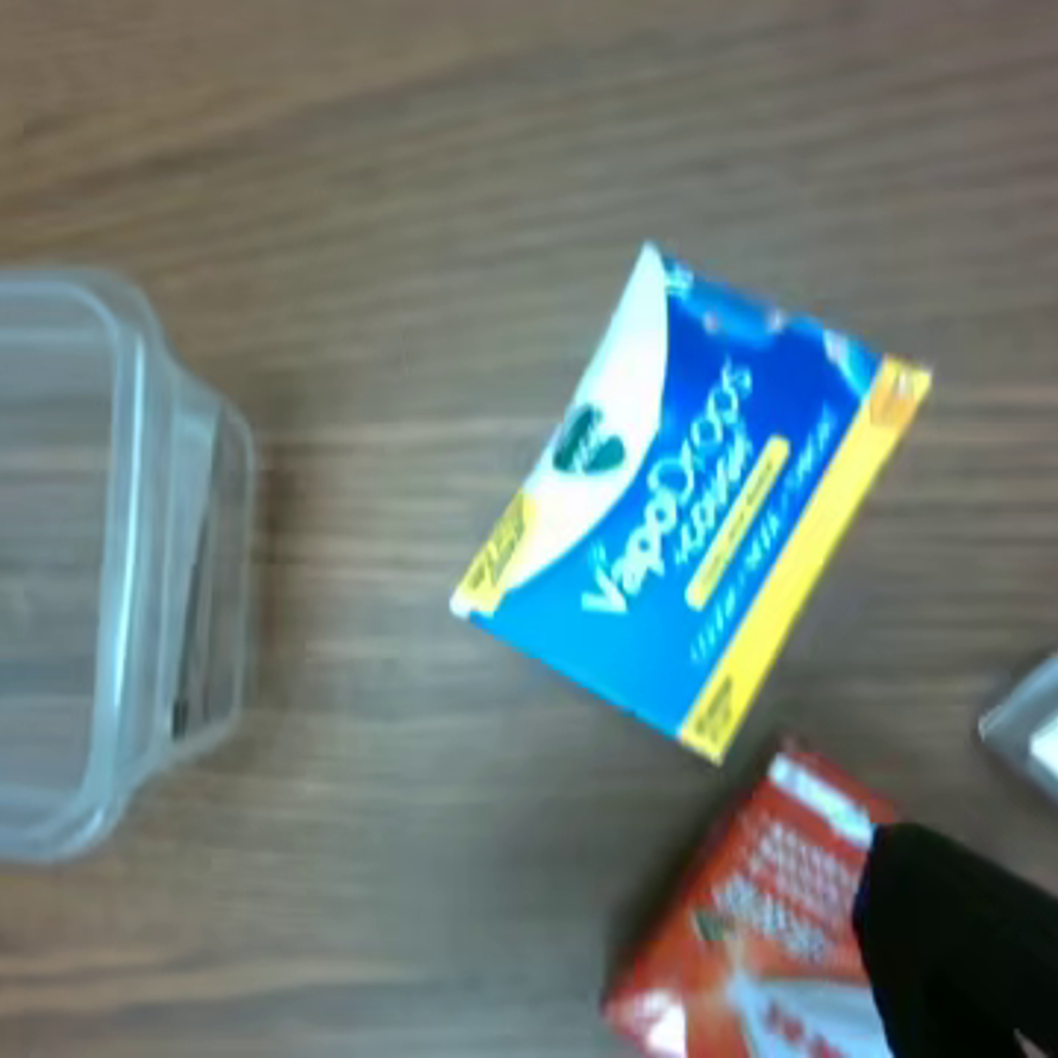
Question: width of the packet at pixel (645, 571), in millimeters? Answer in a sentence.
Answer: The physical width of the packet at pixel (645, 571) comes out to 75 millimeters.

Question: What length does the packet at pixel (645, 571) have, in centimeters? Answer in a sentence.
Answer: The longest visible dimension of the packet at pixel (645, 571) is 11.0 centimeters.

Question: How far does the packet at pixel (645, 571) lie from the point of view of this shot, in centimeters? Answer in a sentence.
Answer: From the viewpoint of this photo, the packet at pixel (645, 571) is 24.9 centimeters away.

